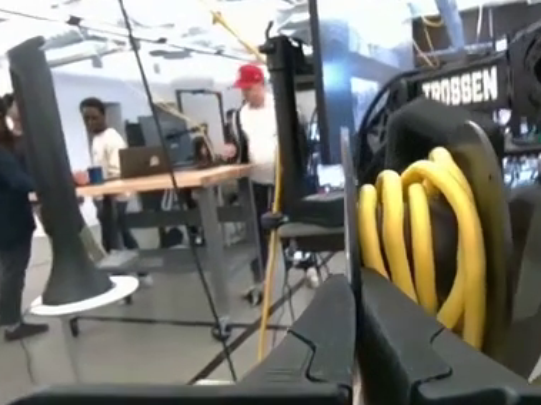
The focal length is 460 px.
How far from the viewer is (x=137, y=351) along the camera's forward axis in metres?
2.65

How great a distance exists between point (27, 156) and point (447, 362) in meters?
1.94

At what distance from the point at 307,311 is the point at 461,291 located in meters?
0.04

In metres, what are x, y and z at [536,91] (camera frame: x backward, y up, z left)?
(-0.237, 0.060, -0.143)

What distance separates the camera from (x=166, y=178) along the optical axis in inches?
109.78

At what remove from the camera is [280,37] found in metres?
0.95

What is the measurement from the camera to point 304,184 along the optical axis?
0.99m

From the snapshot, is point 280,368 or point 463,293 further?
point 463,293

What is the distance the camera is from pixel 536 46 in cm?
23.4

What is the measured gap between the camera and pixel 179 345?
2.66 m

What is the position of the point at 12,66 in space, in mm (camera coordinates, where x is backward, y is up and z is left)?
(-1695, 472, 892)

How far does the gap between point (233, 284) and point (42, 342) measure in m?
1.22

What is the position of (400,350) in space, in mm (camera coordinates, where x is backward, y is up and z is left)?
(-66, -22, -19)

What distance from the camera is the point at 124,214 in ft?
10.76

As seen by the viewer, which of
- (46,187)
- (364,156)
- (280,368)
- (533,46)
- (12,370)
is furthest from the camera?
(12,370)

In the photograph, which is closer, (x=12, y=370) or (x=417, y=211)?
(x=417, y=211)

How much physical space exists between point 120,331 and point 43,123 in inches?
66.36

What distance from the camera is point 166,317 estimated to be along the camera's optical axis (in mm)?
3081

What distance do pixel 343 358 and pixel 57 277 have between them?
1957 millimetres

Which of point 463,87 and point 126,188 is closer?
point 463,87

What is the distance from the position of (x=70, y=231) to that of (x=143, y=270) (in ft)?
4.14

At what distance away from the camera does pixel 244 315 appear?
112.65 inches

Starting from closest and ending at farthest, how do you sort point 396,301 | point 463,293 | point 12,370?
point 396,301, point 463,293, point 12,370
